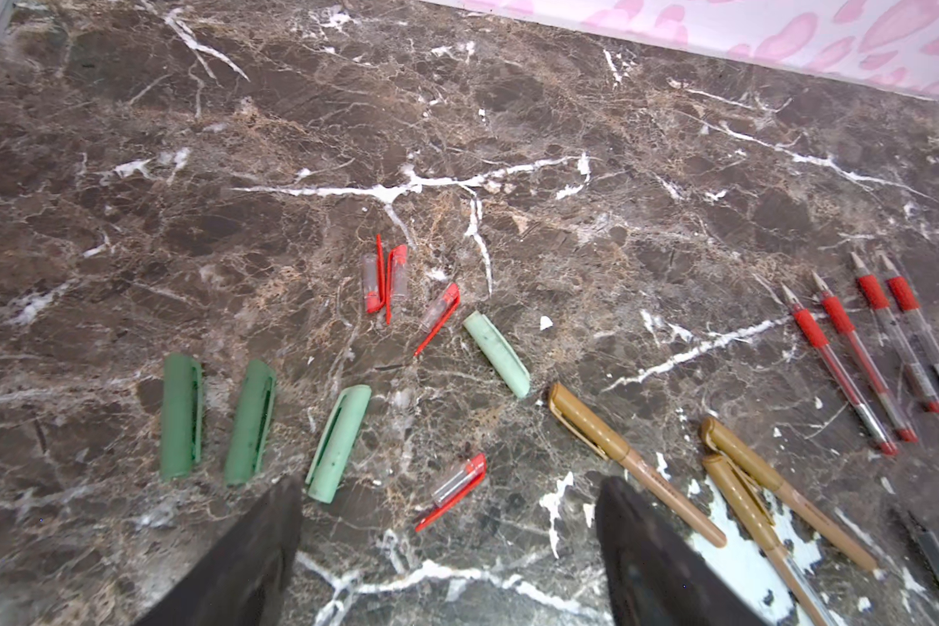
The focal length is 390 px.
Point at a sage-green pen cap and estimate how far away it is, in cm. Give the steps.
Pixel: (495, 348)
Edge pixels: (471, 314), (529, 393)
Apparent size = sqrt((529 - 471)**2 + (393 - 314)**2) = 98 px
True size ~ 5.9 cm
Distance from the camera = focal length * true size / apparent size = 390 * 5.9 / 98 = 23.5 cm
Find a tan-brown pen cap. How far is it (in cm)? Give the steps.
Pixel: (719, 438)
Edge pixels: (702, 424), (777, 489)
Apparent size = sqrt((777 - 702)**2 + (489 - 424)**2) = 99 px
True size ~ 6.3 cm
Distance from the camera = focal length * true size / apparent size = 390 * 6.3 / 99 = 24.8 cm
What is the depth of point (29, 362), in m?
0.206
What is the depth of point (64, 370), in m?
0.208
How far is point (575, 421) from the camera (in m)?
0.251
